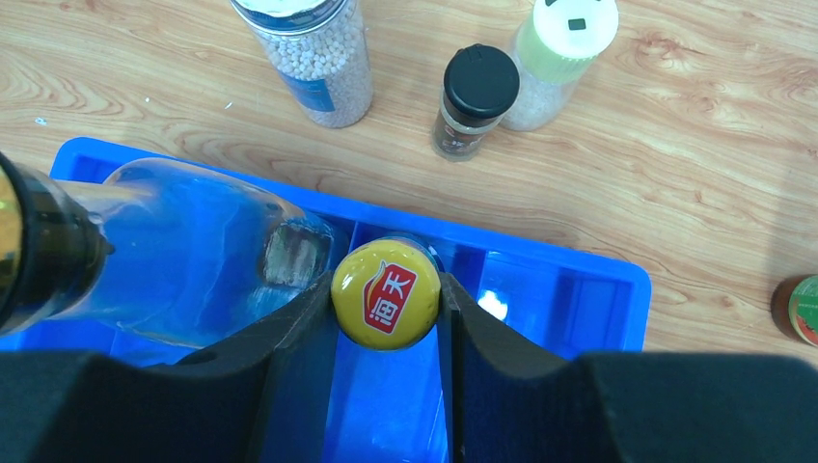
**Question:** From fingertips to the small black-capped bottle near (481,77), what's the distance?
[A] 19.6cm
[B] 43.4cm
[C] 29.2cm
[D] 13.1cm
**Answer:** [D] 13.1cm

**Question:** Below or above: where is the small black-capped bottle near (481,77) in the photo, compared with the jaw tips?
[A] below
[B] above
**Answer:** [B] above

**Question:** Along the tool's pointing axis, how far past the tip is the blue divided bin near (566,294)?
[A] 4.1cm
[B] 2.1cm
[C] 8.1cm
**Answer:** [C] 8.1cm

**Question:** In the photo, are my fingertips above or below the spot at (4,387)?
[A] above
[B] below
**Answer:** [A] above

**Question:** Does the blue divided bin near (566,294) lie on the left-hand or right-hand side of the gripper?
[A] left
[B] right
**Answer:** [B] right

